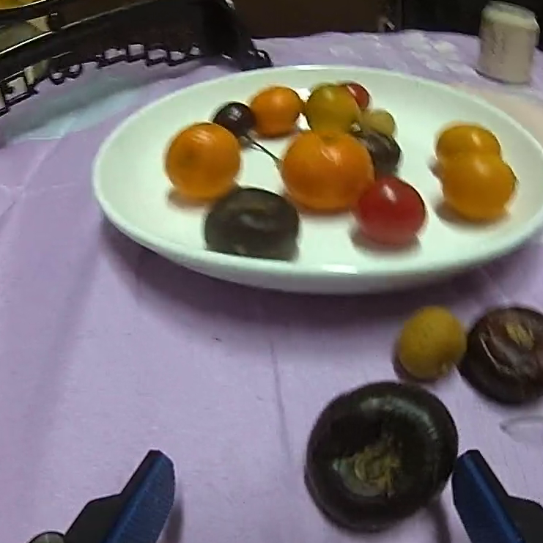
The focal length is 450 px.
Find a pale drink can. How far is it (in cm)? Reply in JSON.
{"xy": [507, 42], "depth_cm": 37.0}
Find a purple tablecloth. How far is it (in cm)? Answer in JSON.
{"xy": [16, 385], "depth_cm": 15.9}
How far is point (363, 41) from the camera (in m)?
0.49
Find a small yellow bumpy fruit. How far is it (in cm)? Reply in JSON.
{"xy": [431, 342], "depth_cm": 15.1}
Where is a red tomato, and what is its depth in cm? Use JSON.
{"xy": [388, 209], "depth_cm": 18.2}
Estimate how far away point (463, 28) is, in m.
2.08
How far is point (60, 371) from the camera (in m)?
0.16
